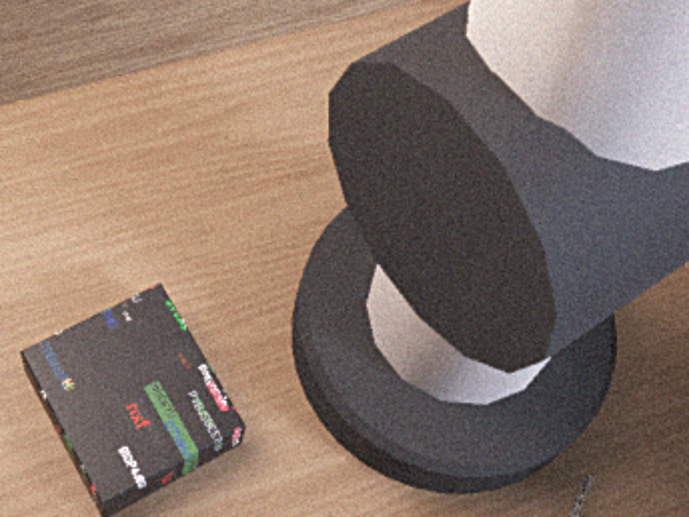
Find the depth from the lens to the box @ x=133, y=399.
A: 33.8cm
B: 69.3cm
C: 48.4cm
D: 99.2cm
C
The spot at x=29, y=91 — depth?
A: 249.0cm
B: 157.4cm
B
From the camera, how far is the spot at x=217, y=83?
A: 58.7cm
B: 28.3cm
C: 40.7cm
A
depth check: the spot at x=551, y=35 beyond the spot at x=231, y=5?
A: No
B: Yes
A
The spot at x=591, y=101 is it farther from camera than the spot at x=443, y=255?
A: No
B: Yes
A
